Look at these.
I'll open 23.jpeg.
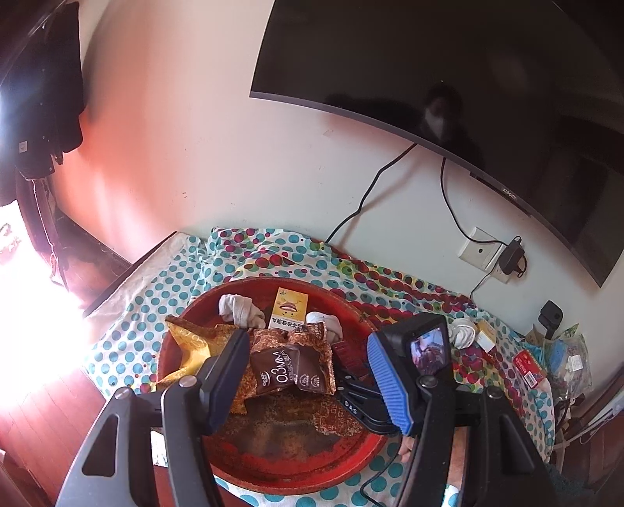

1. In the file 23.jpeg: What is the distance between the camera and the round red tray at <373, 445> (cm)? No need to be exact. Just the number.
23
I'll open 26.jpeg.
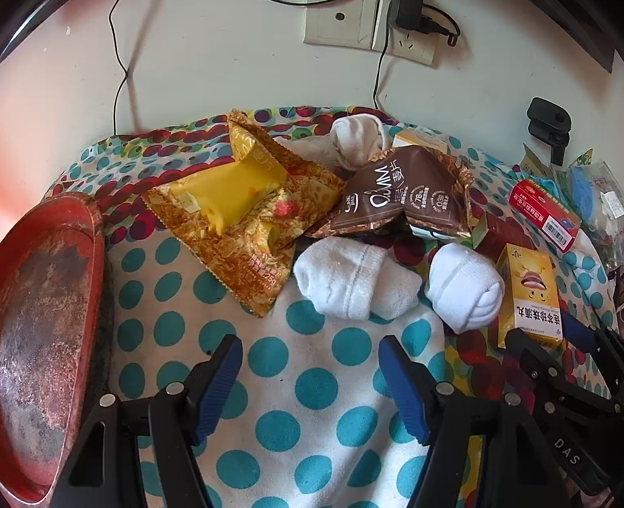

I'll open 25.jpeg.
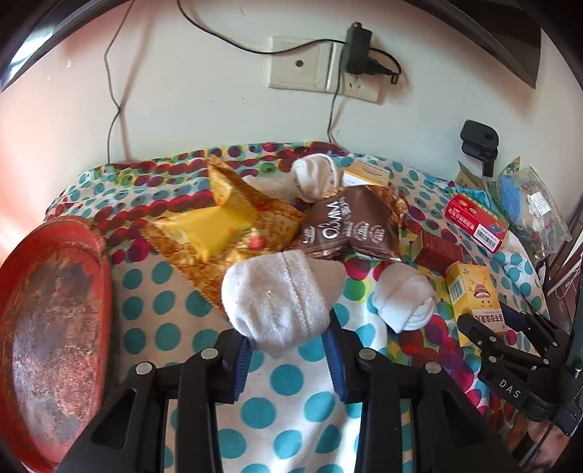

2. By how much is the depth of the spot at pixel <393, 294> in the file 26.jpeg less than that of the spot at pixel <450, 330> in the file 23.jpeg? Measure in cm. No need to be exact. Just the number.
28
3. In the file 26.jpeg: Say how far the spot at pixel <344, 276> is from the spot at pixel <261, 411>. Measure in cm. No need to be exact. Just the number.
9
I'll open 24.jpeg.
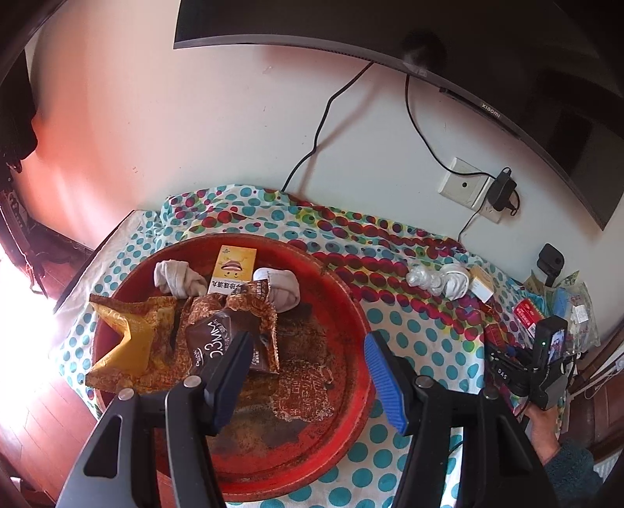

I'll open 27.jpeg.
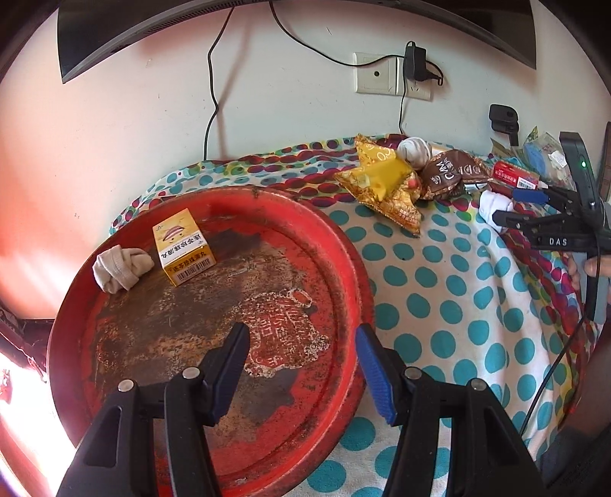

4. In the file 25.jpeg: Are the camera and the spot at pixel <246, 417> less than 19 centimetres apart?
yes
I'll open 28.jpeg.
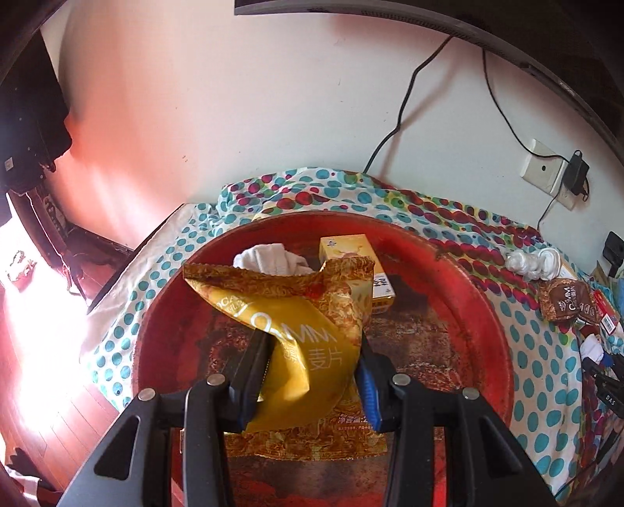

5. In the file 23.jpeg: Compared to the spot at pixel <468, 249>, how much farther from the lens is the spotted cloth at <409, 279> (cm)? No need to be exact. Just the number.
9
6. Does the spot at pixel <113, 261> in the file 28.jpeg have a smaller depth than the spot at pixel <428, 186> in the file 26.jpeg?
no
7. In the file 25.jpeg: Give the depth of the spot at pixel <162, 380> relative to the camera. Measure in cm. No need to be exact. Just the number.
6
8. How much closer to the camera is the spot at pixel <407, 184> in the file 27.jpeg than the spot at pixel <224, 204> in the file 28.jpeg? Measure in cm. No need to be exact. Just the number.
22
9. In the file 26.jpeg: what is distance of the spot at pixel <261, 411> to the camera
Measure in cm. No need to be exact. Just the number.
12
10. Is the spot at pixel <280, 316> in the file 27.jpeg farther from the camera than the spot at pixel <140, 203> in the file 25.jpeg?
no
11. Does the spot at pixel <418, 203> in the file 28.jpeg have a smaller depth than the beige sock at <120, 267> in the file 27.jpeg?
no
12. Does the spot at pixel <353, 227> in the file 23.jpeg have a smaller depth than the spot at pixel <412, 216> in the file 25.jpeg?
no
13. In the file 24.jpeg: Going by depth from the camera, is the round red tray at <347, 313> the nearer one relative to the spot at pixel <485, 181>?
yes
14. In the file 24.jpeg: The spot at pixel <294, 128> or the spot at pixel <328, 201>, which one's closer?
spot at pixel <294, 128>
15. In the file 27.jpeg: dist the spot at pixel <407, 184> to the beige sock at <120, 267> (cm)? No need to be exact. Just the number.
33
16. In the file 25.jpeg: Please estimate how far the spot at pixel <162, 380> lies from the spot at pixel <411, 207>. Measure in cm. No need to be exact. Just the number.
34
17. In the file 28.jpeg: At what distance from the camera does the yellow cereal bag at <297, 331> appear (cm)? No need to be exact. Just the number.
9
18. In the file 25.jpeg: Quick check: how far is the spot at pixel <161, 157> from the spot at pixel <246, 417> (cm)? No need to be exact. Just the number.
40
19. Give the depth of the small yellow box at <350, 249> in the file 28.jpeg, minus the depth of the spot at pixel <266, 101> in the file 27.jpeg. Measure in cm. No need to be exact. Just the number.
-10
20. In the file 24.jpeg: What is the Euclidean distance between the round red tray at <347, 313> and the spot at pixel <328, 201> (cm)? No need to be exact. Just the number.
27
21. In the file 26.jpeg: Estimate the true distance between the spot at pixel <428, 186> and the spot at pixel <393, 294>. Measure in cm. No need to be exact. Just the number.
6
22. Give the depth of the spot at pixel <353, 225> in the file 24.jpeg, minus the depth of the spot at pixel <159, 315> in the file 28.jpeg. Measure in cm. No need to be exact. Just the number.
29
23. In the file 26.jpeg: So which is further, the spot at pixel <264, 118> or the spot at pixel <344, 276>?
spot at pixel <264, 118>
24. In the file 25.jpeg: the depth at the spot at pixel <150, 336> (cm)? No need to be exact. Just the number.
15
